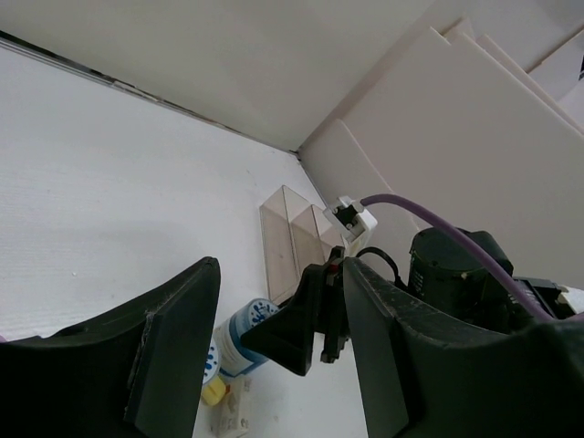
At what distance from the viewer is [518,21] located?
112.8 cm

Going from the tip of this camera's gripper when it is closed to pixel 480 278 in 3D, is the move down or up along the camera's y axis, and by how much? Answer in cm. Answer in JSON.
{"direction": "down", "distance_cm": 2.5}

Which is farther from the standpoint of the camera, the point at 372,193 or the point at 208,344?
the point at 372,193

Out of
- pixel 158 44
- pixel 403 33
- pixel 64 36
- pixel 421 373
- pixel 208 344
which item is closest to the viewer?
pixel 421 373

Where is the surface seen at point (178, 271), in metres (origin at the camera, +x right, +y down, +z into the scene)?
(-0.142, 0.058, 0.437)

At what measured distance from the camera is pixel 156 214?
46.8 centimetres

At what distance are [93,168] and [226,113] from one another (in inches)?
16.25

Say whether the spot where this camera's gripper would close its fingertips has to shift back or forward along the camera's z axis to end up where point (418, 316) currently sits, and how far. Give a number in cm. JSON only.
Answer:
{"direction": "back", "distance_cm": 6.7}

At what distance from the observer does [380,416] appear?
86 mm

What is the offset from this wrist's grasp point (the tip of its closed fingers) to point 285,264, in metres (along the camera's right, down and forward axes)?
(-0.010, 0.052, 0.468)

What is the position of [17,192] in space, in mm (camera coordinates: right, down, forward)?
(-273, -31, 349)

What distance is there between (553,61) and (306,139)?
1.161 meters

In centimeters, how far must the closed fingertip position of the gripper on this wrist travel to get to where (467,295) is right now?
18.7

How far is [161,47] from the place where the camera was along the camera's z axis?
23.79 inches

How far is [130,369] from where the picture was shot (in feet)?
0.230

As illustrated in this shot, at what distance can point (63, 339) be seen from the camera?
0.064m

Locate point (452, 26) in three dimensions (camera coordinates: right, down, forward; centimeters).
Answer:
(43.3, -54.2, 97.0)

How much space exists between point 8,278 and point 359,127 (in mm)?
854

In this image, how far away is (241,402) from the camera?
352 mm

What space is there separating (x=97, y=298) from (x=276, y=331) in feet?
0.578

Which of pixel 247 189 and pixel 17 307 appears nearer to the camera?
pixel 17 307

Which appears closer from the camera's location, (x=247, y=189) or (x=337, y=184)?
(x=247, y=189)

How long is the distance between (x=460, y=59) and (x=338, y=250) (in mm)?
703

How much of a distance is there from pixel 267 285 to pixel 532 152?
624mm

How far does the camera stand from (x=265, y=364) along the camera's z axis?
448 millimetres

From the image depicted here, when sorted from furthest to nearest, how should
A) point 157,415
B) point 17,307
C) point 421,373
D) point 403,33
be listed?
point 403,33 > point 17,307 > point 157,415 > point 421,373

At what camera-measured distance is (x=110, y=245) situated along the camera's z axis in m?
0.389
